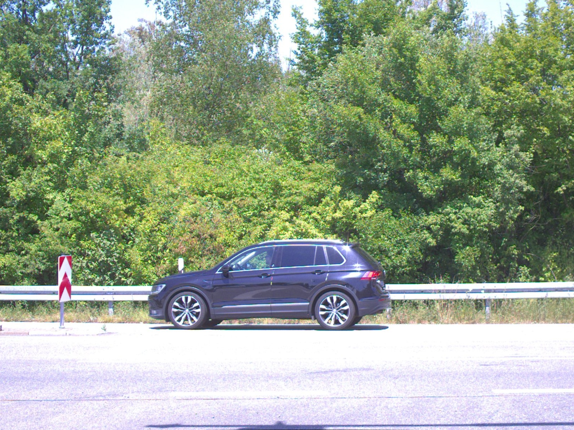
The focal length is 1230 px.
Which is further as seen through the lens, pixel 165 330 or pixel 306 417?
pixel 165 330

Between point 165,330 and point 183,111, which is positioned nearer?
point 165,330

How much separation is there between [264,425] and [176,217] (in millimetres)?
20647

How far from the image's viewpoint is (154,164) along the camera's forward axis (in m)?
32.9

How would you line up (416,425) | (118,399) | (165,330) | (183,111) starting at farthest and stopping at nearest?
1. (183,111)
2. (165,330)
3. (118,399)
4. (416,425)

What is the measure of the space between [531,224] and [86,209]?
407 inches

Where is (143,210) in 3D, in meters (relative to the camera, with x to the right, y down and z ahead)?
(-3.47, -0.12, 29.73)

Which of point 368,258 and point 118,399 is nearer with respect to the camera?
point 118,399

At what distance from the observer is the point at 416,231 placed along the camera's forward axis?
2621 cm

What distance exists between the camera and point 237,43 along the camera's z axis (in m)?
36.1

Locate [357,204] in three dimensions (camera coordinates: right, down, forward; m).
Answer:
(1.52, -0.23, 26.47)

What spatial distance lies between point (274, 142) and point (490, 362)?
23307 millimetres

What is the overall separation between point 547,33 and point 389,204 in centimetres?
512

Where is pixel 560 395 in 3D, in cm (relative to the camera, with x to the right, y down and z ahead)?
(245, 161, 1100)

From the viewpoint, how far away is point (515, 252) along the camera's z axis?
2781 centimetres

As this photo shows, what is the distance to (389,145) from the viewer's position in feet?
89.4

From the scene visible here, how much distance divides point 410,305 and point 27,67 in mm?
16115

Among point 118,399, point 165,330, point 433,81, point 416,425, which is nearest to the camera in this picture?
point 416,425

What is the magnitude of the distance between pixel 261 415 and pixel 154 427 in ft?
2.98

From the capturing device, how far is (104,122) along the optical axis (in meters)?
30.0

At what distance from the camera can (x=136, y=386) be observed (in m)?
12.2

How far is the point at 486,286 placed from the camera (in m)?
24.4

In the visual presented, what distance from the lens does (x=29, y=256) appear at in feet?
92.8
